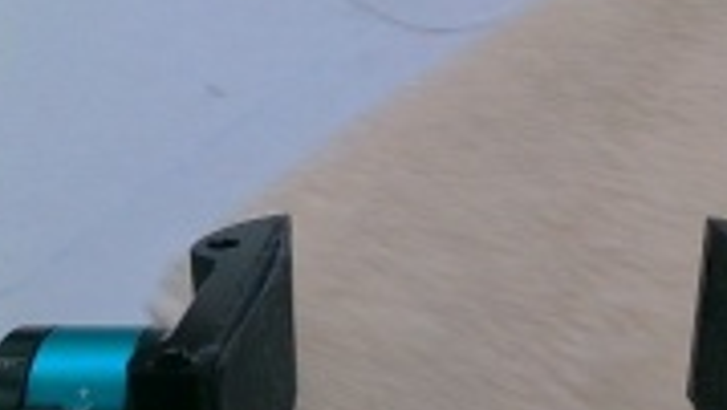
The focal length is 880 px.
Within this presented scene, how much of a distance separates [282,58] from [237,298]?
0.136 meters

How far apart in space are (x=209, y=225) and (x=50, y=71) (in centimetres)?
6.6

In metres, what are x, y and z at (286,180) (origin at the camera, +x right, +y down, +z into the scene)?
(-0.016, -0.005, 0.191)

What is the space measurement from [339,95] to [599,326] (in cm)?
8.1

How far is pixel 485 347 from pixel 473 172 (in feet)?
0.135

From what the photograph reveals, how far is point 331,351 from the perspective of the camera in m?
0.166

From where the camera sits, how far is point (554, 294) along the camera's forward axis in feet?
0.550

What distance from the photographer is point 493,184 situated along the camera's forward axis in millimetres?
185

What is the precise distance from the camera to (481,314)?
0.167m

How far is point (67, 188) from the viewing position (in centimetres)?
19.7

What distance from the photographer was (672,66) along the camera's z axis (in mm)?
197

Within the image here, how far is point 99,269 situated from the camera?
0.602 ft

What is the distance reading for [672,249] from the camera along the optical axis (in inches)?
6.71

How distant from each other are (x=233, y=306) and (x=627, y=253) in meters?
0.109

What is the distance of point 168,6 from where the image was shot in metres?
0.230

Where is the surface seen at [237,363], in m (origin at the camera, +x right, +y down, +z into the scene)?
(-0.011, 0.014, 0.078)

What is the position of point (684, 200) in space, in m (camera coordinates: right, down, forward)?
(0.065, -0.001, 0.176)
